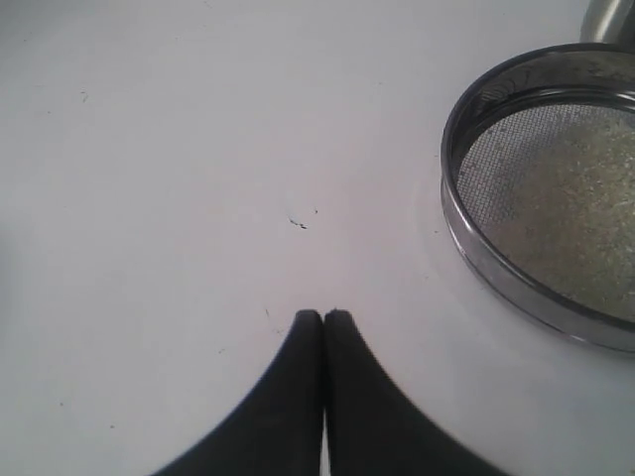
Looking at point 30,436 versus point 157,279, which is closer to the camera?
point 30,436

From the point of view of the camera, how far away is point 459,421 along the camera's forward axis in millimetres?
257

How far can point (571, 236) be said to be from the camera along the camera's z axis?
30.9cm

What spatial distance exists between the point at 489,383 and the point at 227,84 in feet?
1.086

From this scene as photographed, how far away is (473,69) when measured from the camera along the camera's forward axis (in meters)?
0.425

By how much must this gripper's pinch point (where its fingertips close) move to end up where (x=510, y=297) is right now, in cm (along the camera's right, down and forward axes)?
(10.4, 1.3, 14.7)

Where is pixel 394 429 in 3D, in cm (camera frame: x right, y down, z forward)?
(1.1, 3.0, 6.9)

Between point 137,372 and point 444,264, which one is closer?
point 137,372

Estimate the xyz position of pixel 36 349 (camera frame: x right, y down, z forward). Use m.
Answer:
(-0.174, 0.083, 0.307)

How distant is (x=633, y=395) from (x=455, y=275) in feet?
0.357

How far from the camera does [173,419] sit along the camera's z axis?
0.896 feet

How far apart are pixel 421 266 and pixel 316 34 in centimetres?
27.9

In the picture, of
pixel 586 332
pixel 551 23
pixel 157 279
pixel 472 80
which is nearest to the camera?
pixel 586 332

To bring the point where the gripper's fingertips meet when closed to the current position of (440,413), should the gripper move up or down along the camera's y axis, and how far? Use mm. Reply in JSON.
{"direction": "down", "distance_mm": 72}

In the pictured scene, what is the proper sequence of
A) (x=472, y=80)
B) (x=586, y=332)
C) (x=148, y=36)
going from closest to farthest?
(x=586, y=332)
(x=472, y=80)
(x=148, y=36)

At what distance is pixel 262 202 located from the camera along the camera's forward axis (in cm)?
36.0

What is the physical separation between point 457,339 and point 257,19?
0.386 m

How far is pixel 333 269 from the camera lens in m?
0.320

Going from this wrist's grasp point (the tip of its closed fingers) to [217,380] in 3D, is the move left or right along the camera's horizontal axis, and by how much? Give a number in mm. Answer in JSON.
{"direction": "left", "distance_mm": 58}

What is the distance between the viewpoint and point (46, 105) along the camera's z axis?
1.507 feet

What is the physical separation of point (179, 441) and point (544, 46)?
0.419 m

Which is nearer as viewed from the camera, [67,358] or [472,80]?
[67,358]

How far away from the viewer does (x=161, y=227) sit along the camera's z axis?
35.6 centimetres

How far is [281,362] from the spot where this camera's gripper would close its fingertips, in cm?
3.1

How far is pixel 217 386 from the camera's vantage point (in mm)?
281

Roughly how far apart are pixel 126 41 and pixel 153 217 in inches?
9.84

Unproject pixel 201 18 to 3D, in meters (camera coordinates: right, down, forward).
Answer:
(-0.122, -0.211, 0.526)
